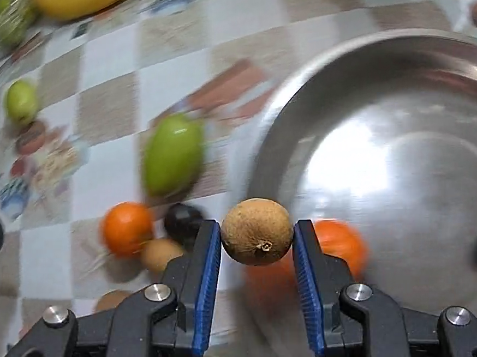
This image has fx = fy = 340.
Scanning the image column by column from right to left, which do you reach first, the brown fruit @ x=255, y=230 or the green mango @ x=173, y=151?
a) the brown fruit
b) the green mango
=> a
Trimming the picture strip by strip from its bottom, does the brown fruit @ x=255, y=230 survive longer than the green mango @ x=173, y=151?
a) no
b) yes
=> a
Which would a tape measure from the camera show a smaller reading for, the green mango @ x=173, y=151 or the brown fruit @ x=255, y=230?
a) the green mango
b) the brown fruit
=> b
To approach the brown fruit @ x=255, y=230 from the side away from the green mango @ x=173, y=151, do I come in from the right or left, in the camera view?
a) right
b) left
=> a
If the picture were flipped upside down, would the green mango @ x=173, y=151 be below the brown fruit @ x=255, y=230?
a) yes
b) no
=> a
